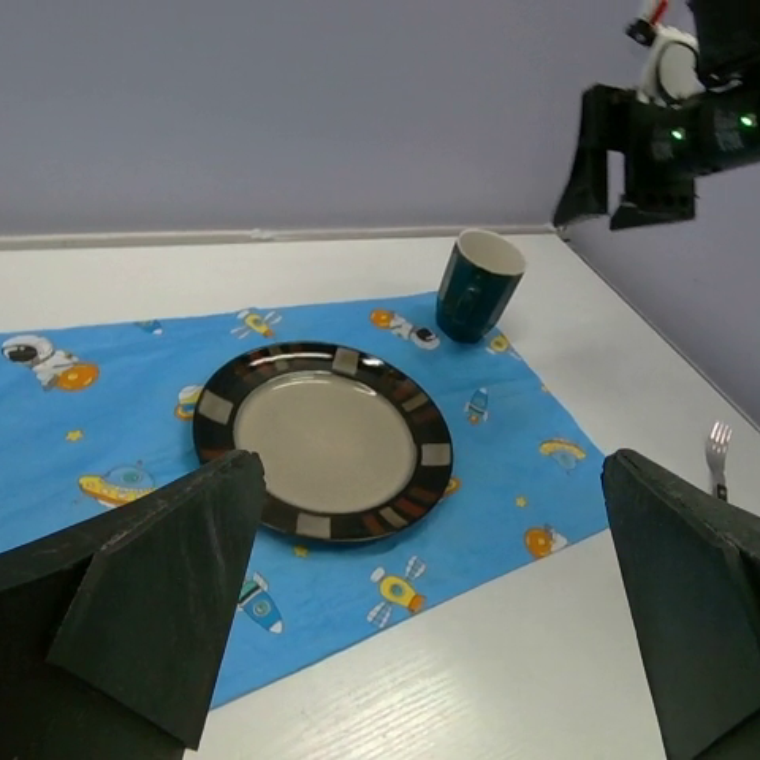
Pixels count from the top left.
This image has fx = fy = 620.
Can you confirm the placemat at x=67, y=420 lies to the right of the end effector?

no

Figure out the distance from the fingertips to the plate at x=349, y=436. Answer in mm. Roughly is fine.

421 millimeters

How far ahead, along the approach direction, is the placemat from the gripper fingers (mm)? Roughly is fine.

202 millimeters

